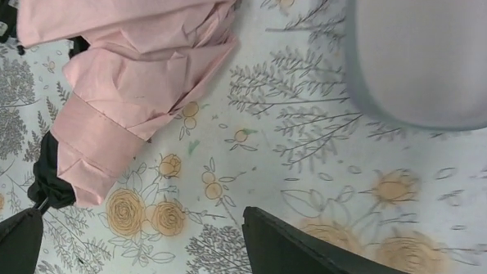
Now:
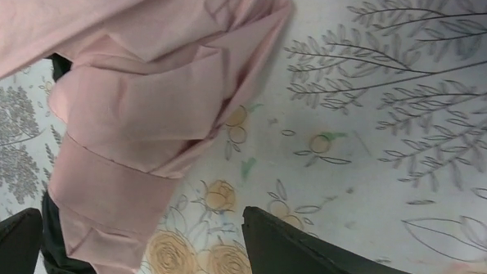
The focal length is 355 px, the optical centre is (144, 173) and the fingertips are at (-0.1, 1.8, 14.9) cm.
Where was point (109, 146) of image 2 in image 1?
[104, 103]
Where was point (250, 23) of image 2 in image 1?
[208, 46]
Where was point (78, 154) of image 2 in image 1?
[80, 105]
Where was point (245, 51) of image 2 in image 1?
[202, 63]
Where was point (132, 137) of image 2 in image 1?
[121, 99]
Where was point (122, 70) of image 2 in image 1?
[124, 55]
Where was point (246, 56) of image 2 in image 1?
[202, 66]
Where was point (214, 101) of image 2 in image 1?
[176, 90]
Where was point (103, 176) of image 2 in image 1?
[95, 123]
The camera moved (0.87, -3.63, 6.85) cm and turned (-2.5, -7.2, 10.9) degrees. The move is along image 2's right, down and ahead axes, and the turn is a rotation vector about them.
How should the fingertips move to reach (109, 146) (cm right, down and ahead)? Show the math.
Match in image 1: (104, 103)
Lens distortion: small
Without the rotation = (104, 103) rotated by (2.5, 7.2, -10.9) degrees = (134, 92)
Shift in y = 92 - 146 = -54 px
Pixels from centre = 92 - 173 = -81 px
Depth = (focal length * move down - pixels from centre * move ahead) / shift = (355 * (-3.63) - (-81) * 6.85) / (-54) = (-1288.65 - (-554.85)) / (-54) = -733.8 / (-54) = 13.6 cm
Right of the camera = (x - centre x) * depth / focal length = (109 - 144) * 13.6 / 355 = -1.3 cm
Down from the camera = (y - centre y) * depth / focal length = (146 - 173) * 13.6 / 355 = -1.0 cm
Offset = (right, down, depth) - fingertips = (-1.3, -1.0, 13.6) - (-0.1, 1.8, 14.9) = (-1.2, -2.8, -1.3) cm
If I closed now, would that point be between the fingertips? no
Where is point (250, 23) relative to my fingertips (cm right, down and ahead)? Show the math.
Match in image 1: (208, 46)
Lens distortion: small
Without the rotation = (208, 46) rotated by (2.5, 7.2, -10.9) degrees = (228, 10)
Shift in x = 228 - 250 = -22 px
Pixels from centre = 228 - 144 = 84 px
Depth = (focal length * move right - pixels from centre * move ahead) / shift = (355 * 0.87 - 84 * 6.85) / (-22) = (308.85 - 575.4) / (-22) = -266.55 / (-22) = 12.1 cm
Right of the camera = (x - centre x) * depth / focal length = (250 - 144) * 12.1 / 355 = 3.6 cm
Down from the camera = (y - centre y) * depth / focal length = (23 - 173) * 12.1 / 355 = -5.1 cm
Offset = (right, down, depth) - fingertips = (3.6, -5.1, 12.1) - (-0.1, 1.8, 14.9) = (3.7, -6.9, -2.8) cm
If I closed now, would that point be between the fingertips? no
